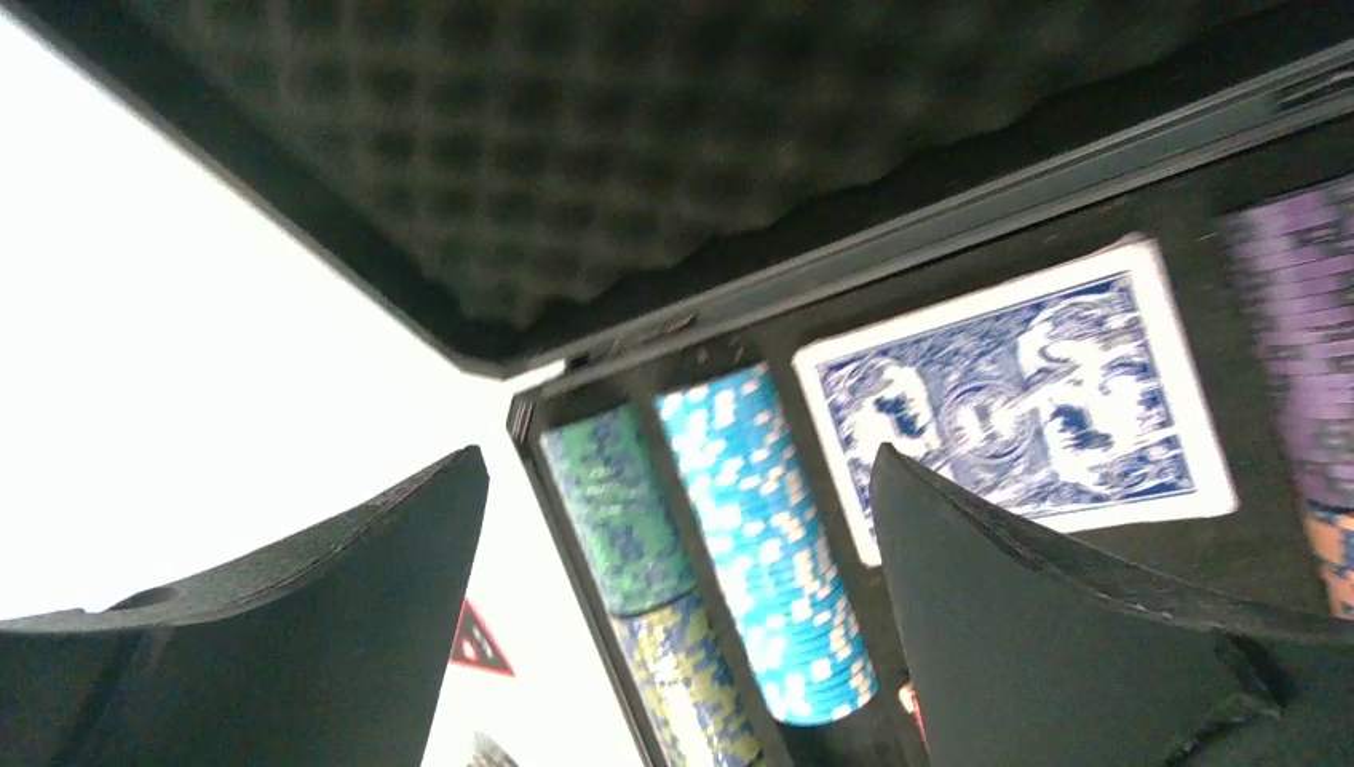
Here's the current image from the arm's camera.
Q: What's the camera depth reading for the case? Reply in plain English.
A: It's about 8.0 inches away.
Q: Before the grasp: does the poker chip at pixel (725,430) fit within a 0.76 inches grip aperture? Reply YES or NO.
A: NO
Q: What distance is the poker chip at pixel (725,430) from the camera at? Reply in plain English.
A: Roughly 8.0 inches from the viewpoint.
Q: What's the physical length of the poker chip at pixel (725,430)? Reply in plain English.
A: close to 4.4 inches
